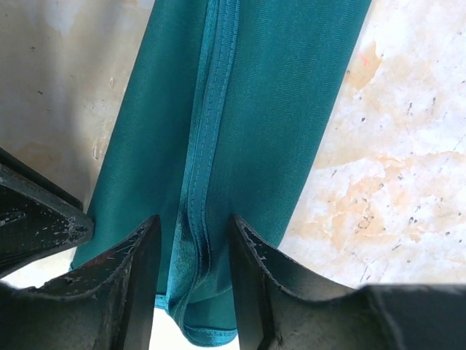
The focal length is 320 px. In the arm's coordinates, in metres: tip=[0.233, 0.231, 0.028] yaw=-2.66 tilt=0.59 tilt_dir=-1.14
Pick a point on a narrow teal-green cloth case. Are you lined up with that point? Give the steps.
Narrow teal-green cloth case: at (242, 61)
Where the gripper would land: (194, 220)
Error right in the picture ≈ 0.021 m
Error up in the picture ≈ 0.072 m
Picture right, in the arm's axes = (cos(yaw), sin(yaw)) = (cos(-2.66), sin(-2.66)) = (-0.886, -0.463)
Picture up, in the arm's axes = (-sin(yaw), cos(yaw)) = (0.463, -0.886)
Move = error right * picture right + error up * picture up = 0.021 * (-0.886, -0.463) + 0.072 * (0.463, -0.886) = (0.015, -0.074) m
New position = tip + move = (0.233, 0.231) + (0.015, -0.074) = (0.248, 0.157) m
Length of the move = sqrt(0.015^2 + (-0.074)^2) = 0.076 m
Lined up (within 0.02 m)? 0.076 >= 0.02, so no
